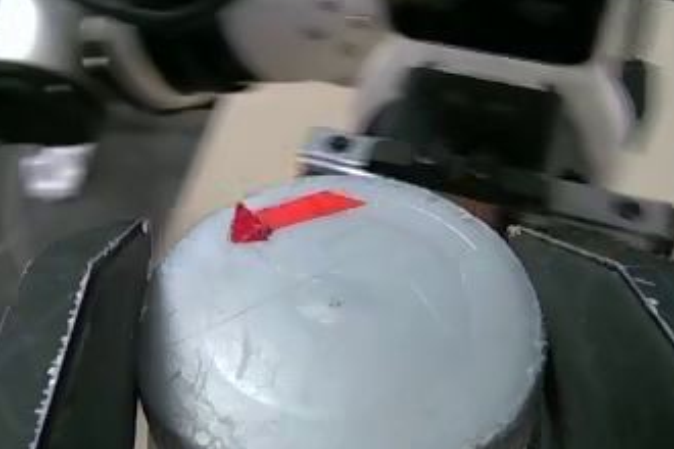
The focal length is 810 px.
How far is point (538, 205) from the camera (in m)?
0.156
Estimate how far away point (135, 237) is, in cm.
9.2
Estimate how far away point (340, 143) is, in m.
0.181
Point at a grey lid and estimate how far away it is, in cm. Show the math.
Pixel: (342, 370)
Opposite edges: (144, 335), (535, 384)
Apparent span = sqrt((535 - 144)^2 + (384 - 335)^2) = 394 px
Actual span: about 4.1 cm
Distance from the camera = focal length * actual span / apparent span = 810 * 4.1 / 394 = 8.4 cm
